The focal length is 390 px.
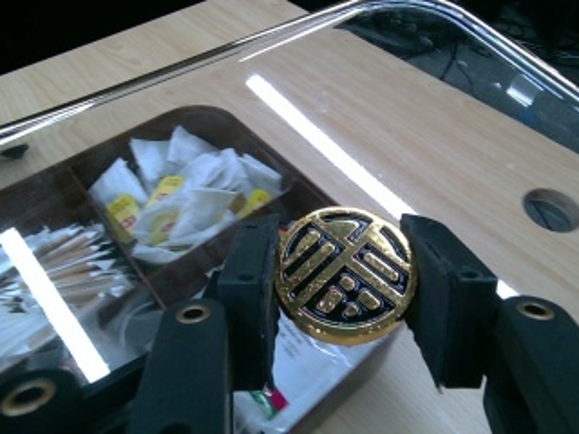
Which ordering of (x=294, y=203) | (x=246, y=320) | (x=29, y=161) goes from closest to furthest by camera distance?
(x=246, y=320)
(x=294, y=203)
(x=29, y=161)

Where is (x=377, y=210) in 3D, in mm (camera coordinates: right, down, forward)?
(77, -6, 341)

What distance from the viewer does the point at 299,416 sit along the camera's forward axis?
0.188m

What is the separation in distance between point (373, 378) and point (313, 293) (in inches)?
7.83

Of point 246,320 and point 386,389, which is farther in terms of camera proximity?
point 386,389

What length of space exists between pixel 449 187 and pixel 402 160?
5.2 cm

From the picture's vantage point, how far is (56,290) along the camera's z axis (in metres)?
0.248

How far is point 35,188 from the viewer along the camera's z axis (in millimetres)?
296

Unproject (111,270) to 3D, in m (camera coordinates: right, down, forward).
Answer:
(-0.116, 0.035, 0.262)

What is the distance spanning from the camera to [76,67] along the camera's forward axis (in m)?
0.492

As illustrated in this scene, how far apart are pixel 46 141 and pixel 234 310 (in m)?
0.423

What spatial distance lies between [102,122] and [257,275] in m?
0.418

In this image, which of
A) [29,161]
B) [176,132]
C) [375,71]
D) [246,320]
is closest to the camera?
[246,320]

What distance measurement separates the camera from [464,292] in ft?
0.229

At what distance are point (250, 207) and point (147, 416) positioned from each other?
0.850 ft

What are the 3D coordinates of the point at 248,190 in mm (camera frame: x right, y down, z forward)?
(-31, -20, 305)

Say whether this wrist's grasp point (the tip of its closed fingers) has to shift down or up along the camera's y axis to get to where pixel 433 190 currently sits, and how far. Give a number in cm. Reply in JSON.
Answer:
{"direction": "up", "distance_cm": 3.0}

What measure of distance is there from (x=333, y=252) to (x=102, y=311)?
194 millimetres

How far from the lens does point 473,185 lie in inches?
13.94

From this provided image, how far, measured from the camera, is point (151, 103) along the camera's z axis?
0.443 m

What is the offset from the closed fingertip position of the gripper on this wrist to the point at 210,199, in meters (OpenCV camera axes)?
(-0.070, -0.019, 0.177)

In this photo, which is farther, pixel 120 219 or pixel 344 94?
pixel 344 94

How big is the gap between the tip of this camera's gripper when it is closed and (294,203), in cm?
18.6

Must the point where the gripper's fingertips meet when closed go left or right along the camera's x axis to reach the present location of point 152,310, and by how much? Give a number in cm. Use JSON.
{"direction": "left", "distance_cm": 9.4}

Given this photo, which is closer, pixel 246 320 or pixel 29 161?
pixel 246 320

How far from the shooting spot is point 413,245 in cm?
8.9

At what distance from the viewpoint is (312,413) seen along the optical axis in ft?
0.639
